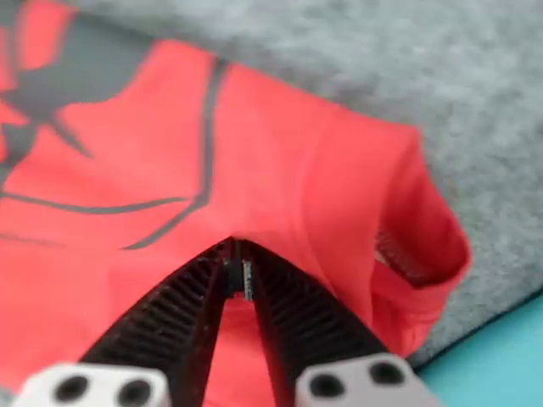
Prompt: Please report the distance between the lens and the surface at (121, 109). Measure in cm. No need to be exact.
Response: 11

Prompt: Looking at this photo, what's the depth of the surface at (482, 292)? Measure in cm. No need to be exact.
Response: 13

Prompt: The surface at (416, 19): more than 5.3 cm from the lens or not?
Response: Yes.

